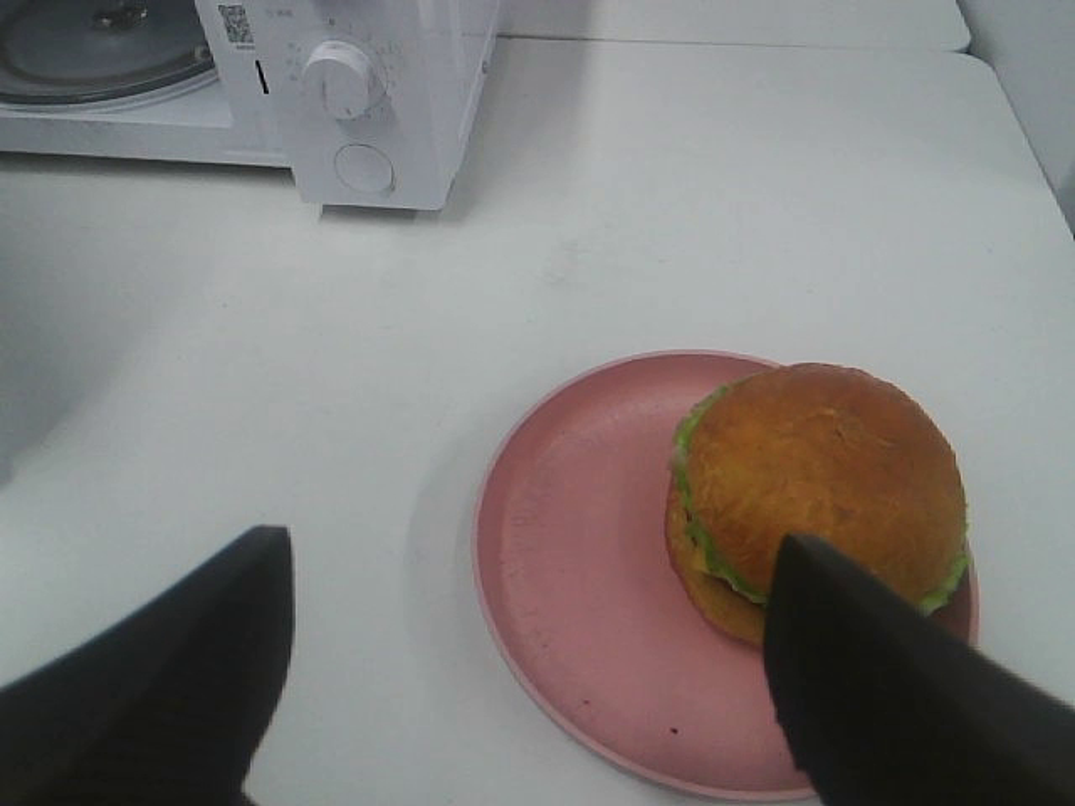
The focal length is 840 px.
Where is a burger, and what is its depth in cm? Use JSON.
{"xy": [817, 496], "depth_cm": 27.6}
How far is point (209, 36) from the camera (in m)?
0.443
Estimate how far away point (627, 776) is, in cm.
31.7
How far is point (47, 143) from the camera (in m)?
0.553
